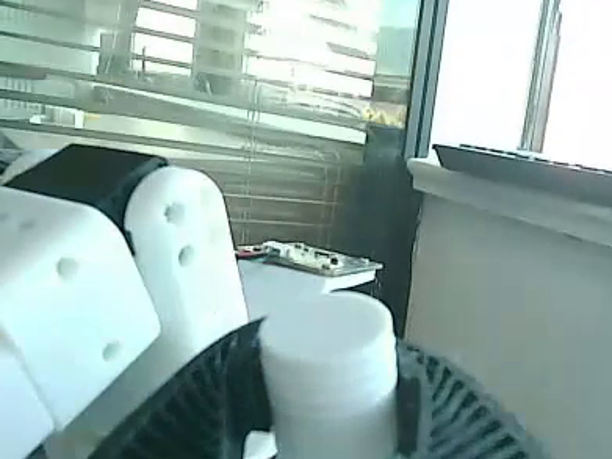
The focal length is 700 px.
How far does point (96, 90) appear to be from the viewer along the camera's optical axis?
2.092 ft

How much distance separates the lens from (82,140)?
64.3 cm

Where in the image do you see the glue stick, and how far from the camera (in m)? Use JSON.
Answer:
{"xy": [337, 448], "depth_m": 0.111}

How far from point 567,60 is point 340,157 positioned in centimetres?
35.4

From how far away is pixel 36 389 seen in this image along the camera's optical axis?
5.08 inches

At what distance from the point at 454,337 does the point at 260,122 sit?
30.0 cm

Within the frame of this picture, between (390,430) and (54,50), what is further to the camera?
(54,50)

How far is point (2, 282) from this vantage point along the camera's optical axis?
123mm

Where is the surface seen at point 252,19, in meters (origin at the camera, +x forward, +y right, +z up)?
(0.690, -0.052, 0.204)

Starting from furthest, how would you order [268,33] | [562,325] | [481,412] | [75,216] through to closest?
[268,33], [562,325], [75,216], [481,412]

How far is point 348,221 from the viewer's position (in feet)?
2.58

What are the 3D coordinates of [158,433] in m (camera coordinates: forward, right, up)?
(0.099, -0.020, -0.028)

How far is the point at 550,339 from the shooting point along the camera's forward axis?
611 millimetres

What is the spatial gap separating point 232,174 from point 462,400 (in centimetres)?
63.3

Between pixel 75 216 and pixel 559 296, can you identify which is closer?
pixel 75 216

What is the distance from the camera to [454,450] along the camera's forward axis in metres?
0.09

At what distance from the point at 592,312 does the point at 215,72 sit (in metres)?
0.41

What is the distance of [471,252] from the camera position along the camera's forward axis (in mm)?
705
